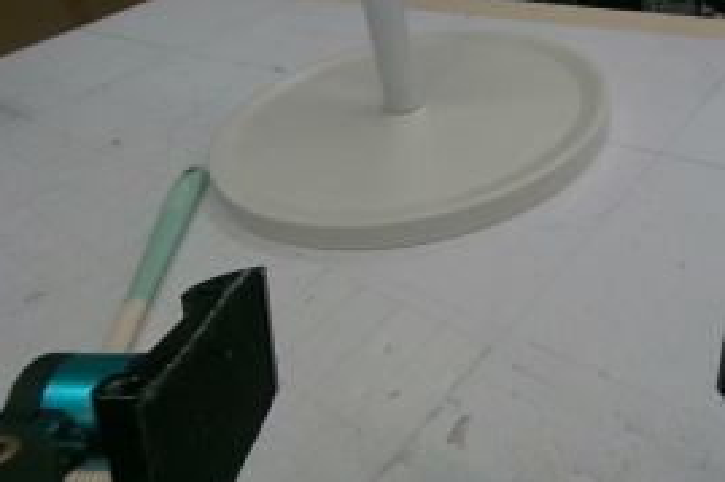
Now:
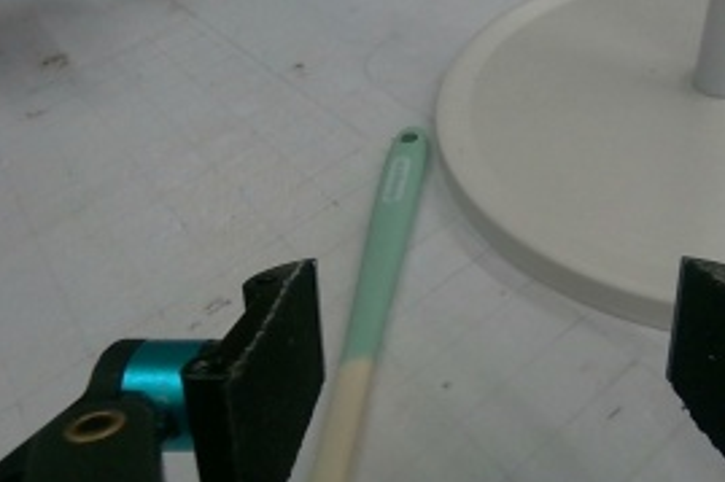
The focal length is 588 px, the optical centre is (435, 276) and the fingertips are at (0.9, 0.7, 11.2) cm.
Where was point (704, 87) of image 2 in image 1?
[392, 109]
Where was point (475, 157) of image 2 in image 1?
[231, 171]
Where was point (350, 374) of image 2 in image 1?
[128, 310]
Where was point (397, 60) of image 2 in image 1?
[193, 128]
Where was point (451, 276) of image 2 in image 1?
[212, 247]
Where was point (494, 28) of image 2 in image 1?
[260, 95]
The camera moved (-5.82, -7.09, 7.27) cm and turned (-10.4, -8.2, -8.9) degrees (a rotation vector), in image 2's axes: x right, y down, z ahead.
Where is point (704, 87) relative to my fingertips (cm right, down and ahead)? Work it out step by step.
Same point in image 1: (392, 109)
Lens distortion: small
With the camera's turn undone = (392, 109) rotated by (10.4, 8.2, 8.9) degrees = (513, -13)
Shift in x = 513 − 704 = -191 px
Pixels from centre = 513 − 435 = 78 px
Depth = (focal length × move right − pixels from centre × move ahead) / shift = (588 × (-5.82) − 78 × 7.27) / (-191) = (-3422.16 − 567.06) / (-191) = -3989.22 / (-191) = 20.9 cm
Right of the camera = (x − centre x) × depth / focal length = (704 − 435) × 20.9 / 588 = 9.6 cm
Down from the camera = (y − centre y) × depth / focal length = (87 − 276) × 20.9 / 588 = -6.7 cm
From the fingertips = (right, down, depth) − fingertips = (9.6, -6.7, 20.9) − (0.9, 0.7, 11.2) = (8.7, -7.4, 9.7) cm
Would closing now pinch that exact spot? no
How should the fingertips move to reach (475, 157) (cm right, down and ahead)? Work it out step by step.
Same point in image 1: (231, 171)
Lens distortion: small
With the camera's turn undone = (231, 171) rotated by (10.4, 8.2, 8.9) degrees = (340, 37)
Shift in x = 340 − 475 = -135 px
Pixels from centre = 340 − 435 = -95 px
Depth = (focal length × move right − pixels from centre × move ahead) / shift = (588 × (-5.82) − (-95) × 7.27) / (-135) = (-3422.16 − (-690.65)) / (-135) = -2731.51 / (-135) = 20.2 cm
Right of the camera = (x − centre x) × depth / focal length = (475 − 435) × 20.2 / 588 = 1.4 cm
Down from the camera = (y − centre y) × depth / focal length = (157 − 276) × 20.2 / 588 = -4.1 cm
From the fingertips = (right, down, depth) − fingertips = (1.4, -4.1, 20.2) − (0.9, 0.7, 11.2) = (0.5, -4.8, 9.0) cm
Would closing now pinch that exact spot? no
